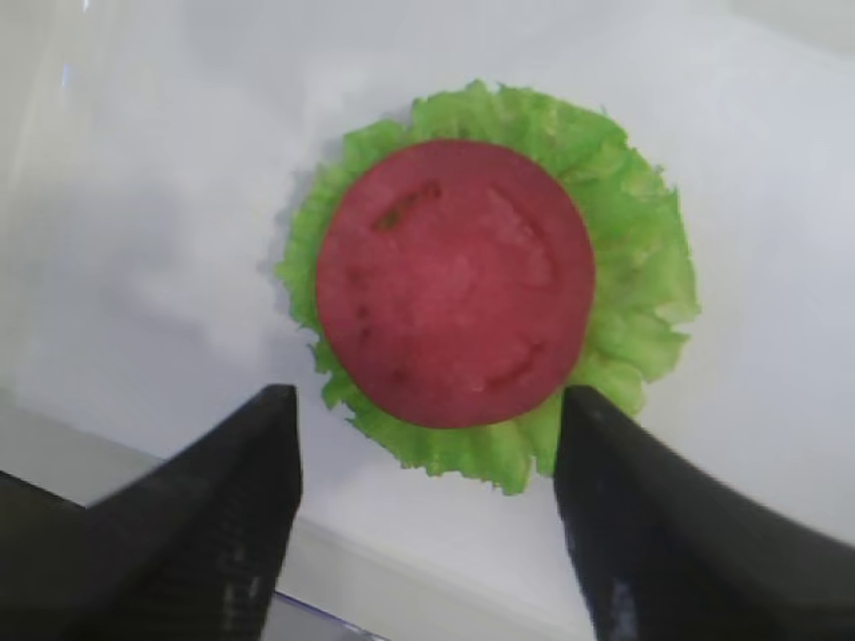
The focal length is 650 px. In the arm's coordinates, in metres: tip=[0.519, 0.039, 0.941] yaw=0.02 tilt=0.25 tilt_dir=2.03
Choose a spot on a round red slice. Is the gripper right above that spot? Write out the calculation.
Round red slice: pixel (456, 263)
Where the gripper would land: (451, 356)
Gap right in the image ≈ 0.002 m
Gap up in the image ≈ 0.026 m
Image right, in the arm's axes = (cos(yaw), sin(yaw)) = (cos(0.02), sin(0.02)) = (1.000, 0.020)
Image up, in the arm's axes = (-sin(yaw), cos(yaw)) = (-0.020, 1.000)
Move = gap right * image right + gap up * image up = 0.002 * (1.000, 0.020) + 0.026 * (-0.020, 1.000) = (0.001, 0.026) m
Target = tip + move = (0.519, 0.039) + (0.001, 0.026) = (0.520, 0.065) m
Length of the move = sqrt(0.001^2 + 0.026^2) = 0.026 m
Lined up (within 0.02 m)? 0.026 >= 0.02, so no
